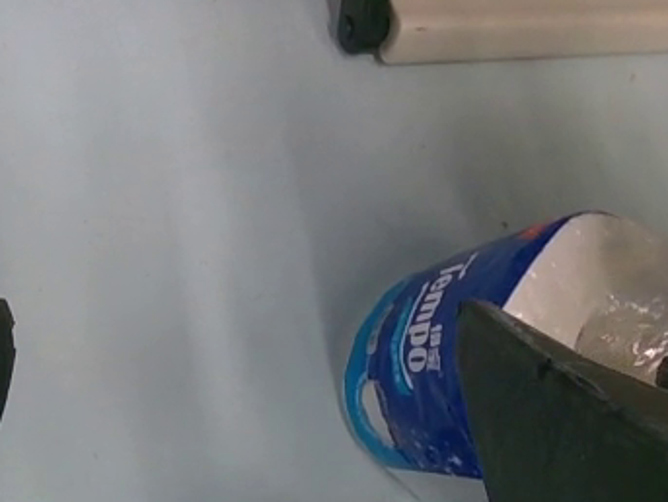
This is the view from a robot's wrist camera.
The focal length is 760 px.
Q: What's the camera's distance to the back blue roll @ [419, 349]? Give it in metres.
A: Approximately 0.283 m
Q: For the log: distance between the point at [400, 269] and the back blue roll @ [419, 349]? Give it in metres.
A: Approximately 0.090 m
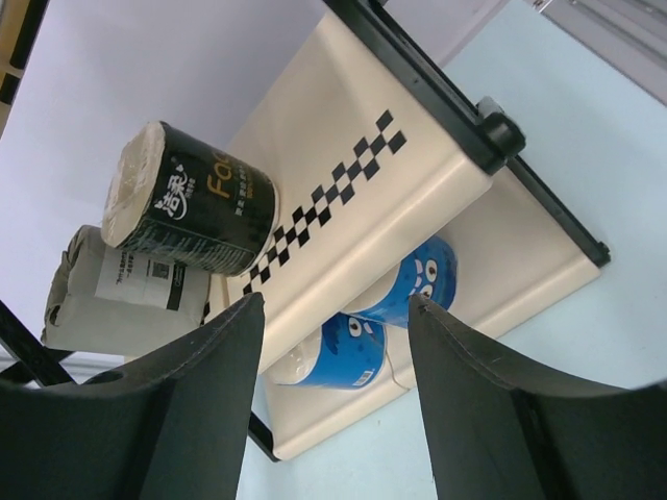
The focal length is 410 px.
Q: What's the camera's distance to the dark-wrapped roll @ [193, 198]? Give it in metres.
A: Approximately 0.280 m
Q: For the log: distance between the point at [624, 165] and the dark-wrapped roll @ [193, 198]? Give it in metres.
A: Approximately 0.371 m
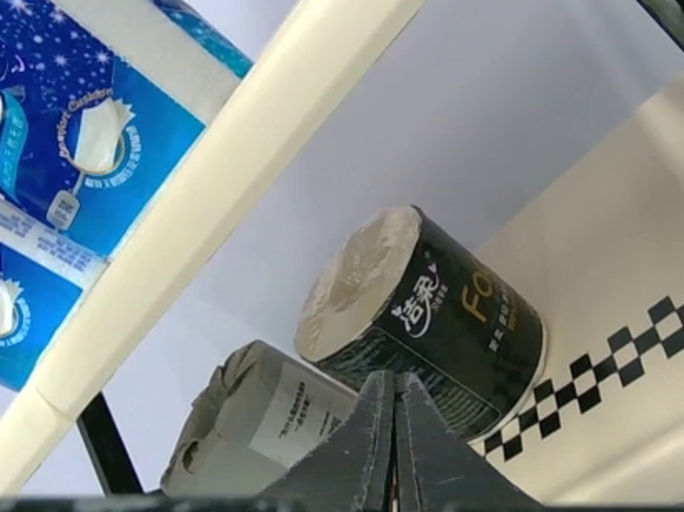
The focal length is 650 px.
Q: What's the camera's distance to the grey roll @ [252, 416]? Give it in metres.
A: Approximately 0.372 m
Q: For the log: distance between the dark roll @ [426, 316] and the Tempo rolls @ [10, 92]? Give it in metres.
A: Approximately 0.182 m
